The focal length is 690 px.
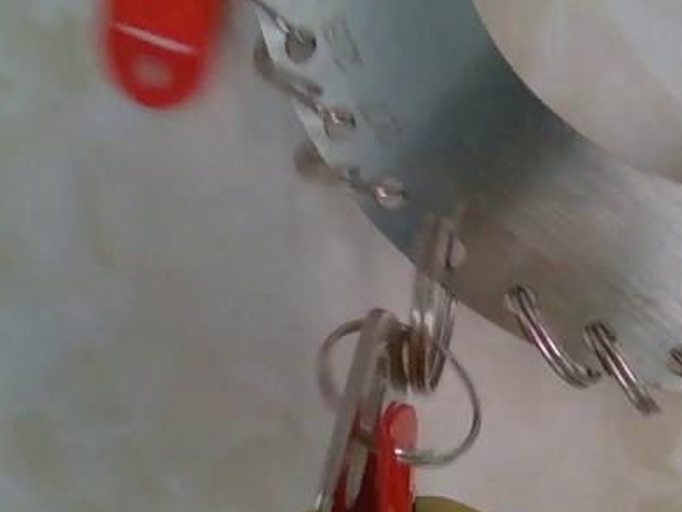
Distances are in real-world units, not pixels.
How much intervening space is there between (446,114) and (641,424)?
70 mm

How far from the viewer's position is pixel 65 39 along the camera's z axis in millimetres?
132

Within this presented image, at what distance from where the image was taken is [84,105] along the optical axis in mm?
135

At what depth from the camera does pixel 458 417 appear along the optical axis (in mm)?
134

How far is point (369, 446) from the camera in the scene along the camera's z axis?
0.07 meters

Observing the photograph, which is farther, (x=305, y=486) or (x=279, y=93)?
(x=305, y=486)

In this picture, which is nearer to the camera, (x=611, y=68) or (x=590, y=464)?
(x=611, y=68)

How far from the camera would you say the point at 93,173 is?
0.459 ft

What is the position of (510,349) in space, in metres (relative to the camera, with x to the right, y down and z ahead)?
(0.032, 0.017, 0.125)

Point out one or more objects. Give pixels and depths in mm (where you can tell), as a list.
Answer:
- keyring [432,319]
- red-tagged key [392,476]: 63 mm

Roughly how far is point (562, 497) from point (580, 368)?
0.04 metres

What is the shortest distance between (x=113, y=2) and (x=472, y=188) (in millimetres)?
70

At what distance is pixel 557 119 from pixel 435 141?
0.02m

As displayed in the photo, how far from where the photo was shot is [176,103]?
0.13m

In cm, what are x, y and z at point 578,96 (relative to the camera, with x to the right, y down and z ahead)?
(3.8, -2.5, 10.8)

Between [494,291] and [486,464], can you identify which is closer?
[494,291]

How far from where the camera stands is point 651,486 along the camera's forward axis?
126 millimetres

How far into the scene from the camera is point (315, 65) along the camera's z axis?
0.10 metres
